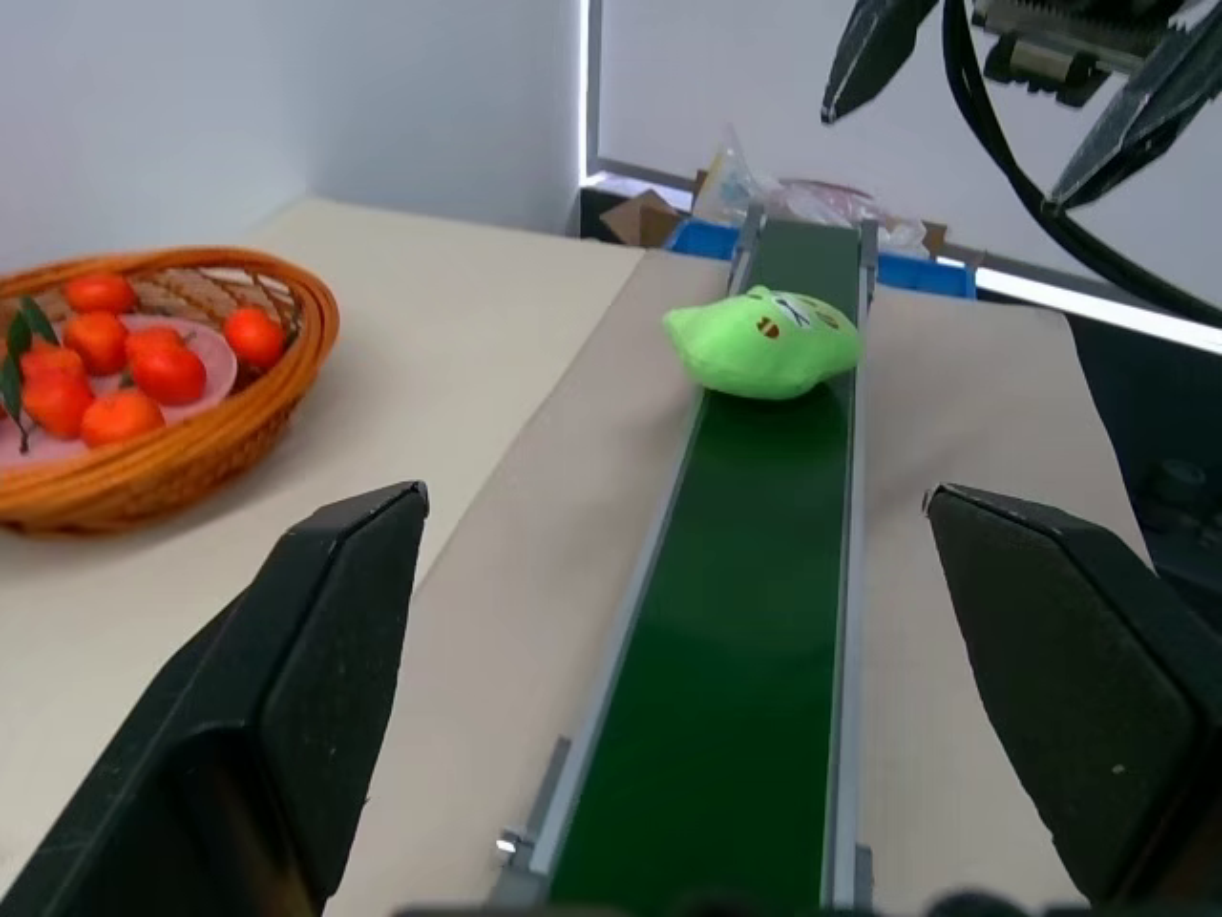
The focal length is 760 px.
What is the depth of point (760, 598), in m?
0.285
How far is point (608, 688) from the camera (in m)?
0.251
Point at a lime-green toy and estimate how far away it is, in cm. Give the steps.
Pixel: (764, 344)
Edge pixels: (750, 288), (783, 400)
Apparent size = sqrt((783 - 750)^2 + (400 - 288)^2) = 117 px
True size: about 6.2 cm
Distance = focal length * true size / apparent size = 760 * 6.2 / 117 = 40.3 cm
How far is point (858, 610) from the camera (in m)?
0.281
